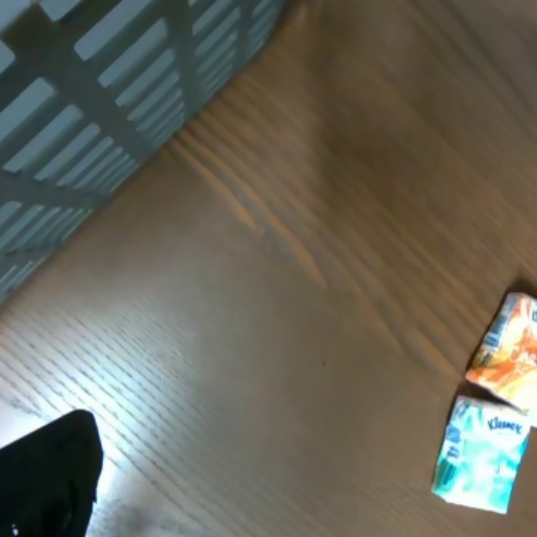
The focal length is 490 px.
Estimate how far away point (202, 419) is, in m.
0.332
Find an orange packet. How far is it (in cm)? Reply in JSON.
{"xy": [521, 352], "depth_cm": 34.1}
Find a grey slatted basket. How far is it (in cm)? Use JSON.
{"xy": [17, 148], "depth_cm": 14.3}
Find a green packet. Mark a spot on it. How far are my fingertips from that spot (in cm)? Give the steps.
Where the fingertips would meet: at (324, 440), depth ~ 9.5 cm
Green packet: at (487, 427), depth ~ 33.8 cm
Ahead = object depth - fingertip depth = 33.8 - 9.5 = 24.3 cm
Right of the fingertips ~ 11.1 cm
Down from the fingertips ~ 7.7 cm
Distance = sqrt(ahead**2 + right**2 + down**2) = sqrt(24.3**2 + 11.1**2 + 7.7**2) = 27.8 cm
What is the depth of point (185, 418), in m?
0.330
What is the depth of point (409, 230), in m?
0.356
